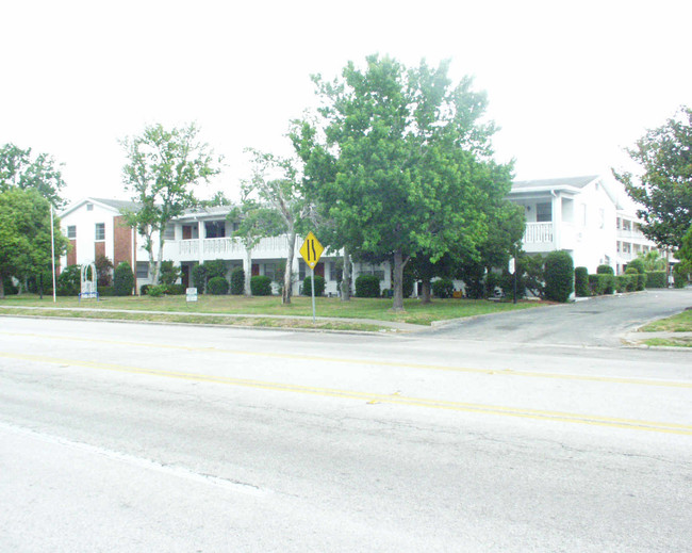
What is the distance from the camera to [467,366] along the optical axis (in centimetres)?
1178

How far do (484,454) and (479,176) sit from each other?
61.8 feet

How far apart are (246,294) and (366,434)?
36434 millimetres

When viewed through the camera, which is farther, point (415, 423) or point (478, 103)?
point (478, 103)

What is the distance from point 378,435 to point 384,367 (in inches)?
197

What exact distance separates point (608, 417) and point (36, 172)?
3340 inches

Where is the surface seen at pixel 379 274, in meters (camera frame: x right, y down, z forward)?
(2.13, -0.14, 40.09)

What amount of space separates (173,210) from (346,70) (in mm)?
20469

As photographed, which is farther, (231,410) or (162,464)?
(231,410)

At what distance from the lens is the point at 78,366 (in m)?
12.3

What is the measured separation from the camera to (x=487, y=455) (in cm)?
589

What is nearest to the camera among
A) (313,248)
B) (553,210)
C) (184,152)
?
(313,248)

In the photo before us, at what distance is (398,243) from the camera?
23594mm

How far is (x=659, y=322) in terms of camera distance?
19.4 m

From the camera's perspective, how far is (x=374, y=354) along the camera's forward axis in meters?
13.9

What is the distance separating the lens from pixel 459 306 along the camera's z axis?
1121 inches

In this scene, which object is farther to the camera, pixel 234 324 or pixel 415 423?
pixel 234 324

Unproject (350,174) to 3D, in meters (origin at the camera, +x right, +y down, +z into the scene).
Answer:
(0.17, -3.60, 22.25)

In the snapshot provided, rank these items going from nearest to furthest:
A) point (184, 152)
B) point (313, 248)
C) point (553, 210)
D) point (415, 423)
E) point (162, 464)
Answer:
point (162, 464)
point (415, 423)
point (313, 248)
point (553, 210)
point (184, 152)

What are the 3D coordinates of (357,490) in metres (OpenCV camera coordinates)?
(0.09, 1.70, 5.02)

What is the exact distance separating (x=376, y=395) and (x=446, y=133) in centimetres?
1694

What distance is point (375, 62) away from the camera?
77.4 feet

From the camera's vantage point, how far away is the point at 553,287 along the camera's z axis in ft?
103
